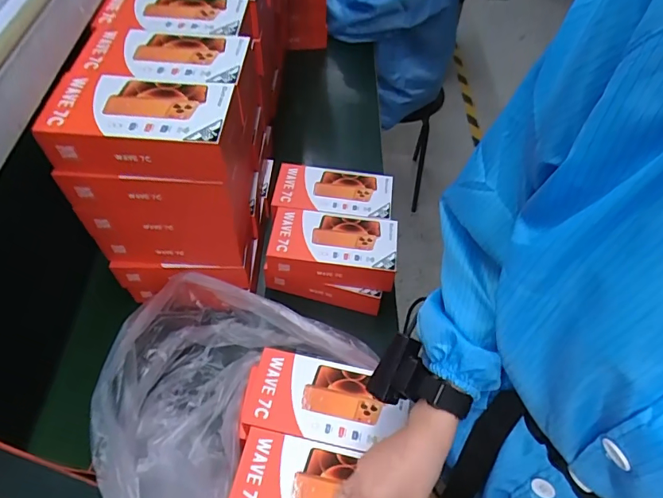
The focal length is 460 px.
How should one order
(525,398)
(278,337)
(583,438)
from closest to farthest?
1. (583,438)
2. (525,398)
3. (278,337)

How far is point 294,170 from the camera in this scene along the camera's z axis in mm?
757

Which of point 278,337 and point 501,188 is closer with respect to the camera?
point 501,188

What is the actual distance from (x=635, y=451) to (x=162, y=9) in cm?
69.4

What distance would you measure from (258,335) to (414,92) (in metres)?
0.983

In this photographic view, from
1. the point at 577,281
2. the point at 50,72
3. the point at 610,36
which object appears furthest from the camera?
the point at 50,72

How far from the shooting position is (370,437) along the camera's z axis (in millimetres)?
502

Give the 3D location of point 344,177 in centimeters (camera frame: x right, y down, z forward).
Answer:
(2.1, -11.5, 74.0)

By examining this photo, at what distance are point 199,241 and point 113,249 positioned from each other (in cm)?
12.1

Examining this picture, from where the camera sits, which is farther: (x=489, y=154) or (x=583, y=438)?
(x=489, y=154)

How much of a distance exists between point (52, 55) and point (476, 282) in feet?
1.638

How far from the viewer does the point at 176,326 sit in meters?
0.612

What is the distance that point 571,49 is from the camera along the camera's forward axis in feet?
0.871

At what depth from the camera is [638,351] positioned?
252 millimetres

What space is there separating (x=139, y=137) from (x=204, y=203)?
105 mm

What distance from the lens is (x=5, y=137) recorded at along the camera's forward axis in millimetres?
412

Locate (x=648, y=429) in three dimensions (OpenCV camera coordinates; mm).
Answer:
(175, 100, 254)

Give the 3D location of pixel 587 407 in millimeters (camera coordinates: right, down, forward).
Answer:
(166, 103, 298)

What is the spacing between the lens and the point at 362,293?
0.686 metres

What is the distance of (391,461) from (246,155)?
459 mm

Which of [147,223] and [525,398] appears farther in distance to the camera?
[147,223]

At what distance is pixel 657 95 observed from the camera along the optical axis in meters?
0.225

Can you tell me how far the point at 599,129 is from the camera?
0.249 metres
